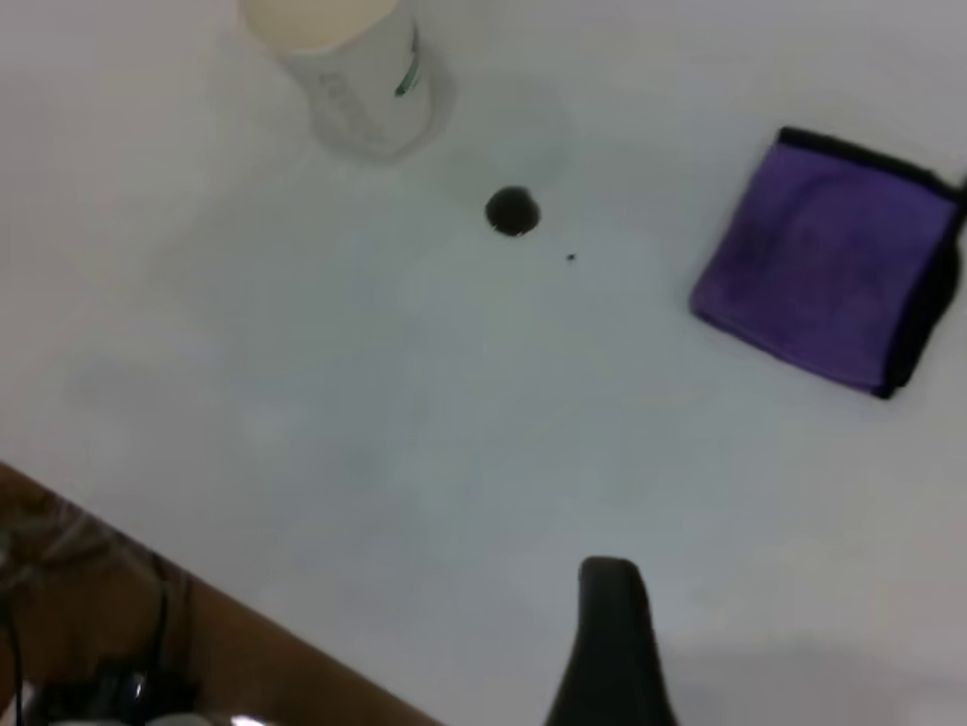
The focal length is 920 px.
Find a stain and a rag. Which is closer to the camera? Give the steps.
Stain: at (512, 212), depth ≈ 52.0 cm
Rag: at (831, 280), depth ≈ 46.9 cm
Compare the depths: 46.9 < 52.0
Answer: rag
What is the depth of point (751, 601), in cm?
43.4
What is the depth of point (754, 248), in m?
0.481
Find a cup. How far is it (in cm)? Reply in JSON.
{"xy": [340, 68], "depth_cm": 44.7}
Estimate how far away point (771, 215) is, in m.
0.486
